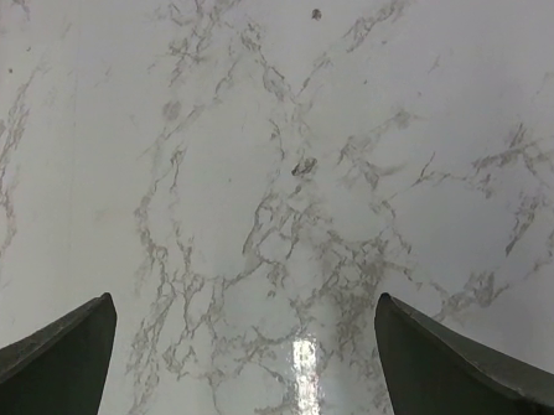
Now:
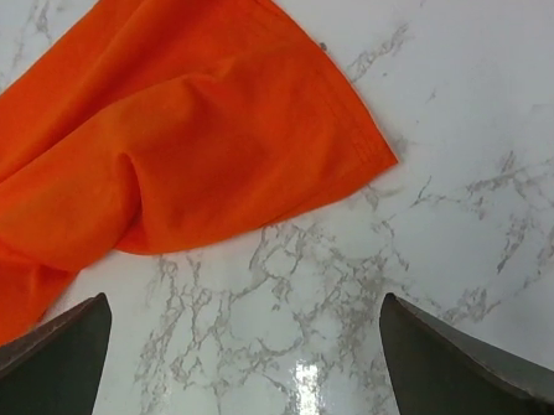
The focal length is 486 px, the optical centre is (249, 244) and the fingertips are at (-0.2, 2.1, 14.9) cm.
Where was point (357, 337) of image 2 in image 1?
[357, 324]
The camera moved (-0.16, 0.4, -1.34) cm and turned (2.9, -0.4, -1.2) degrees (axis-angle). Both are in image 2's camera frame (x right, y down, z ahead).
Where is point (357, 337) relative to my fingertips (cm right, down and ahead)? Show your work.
Same point in image 1: (357, 324)
Lens distortion: small
Corrected for the turn = (357, 324) rotated by (-2.9, 0.4, 1.2) degrees = (360, 352)
Shift in y = 352 - 337 = 15 px
Pixels from centre = 352 - 244 = 108 px
Depth = (focal length · move down - pixels from centre · move ahead) / shift = (486 · 0.4 - 108 · (-1.34)) / 15 = (194.4 - (-144.72)) / 15 = 339.12 / 15 = 22.6 cm
Right of the camera = (x - centre x) · depth / focal length = (357 - 249) · 22.6 / 486 = 5.0 cm
Down from the camera = (y - centre y) · depth / focal length = (337 - 244) · 22.6 / 486 = 4.3 cm
From the fingertips = (right, down, depth) - fingertips = (5.0, 4.3, 22.6) - (-0.2, 2.1, 14.9) = (5.2, 2.2, 7.7) cm
Between the fingers? no
